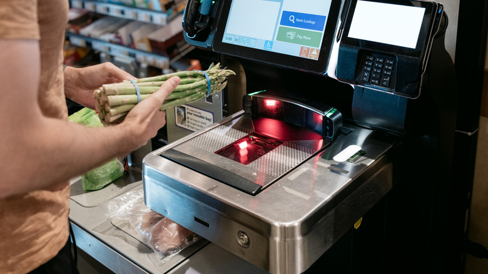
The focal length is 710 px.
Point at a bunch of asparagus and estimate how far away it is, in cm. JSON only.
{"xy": [147, 86], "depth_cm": 117.3}
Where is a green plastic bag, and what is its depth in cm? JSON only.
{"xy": [104, 169], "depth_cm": 150.1}
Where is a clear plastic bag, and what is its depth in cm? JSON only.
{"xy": [151, 224], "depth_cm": 131.8}
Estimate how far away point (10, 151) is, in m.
0.967
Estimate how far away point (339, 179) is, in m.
1.172
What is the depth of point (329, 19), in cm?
121.8
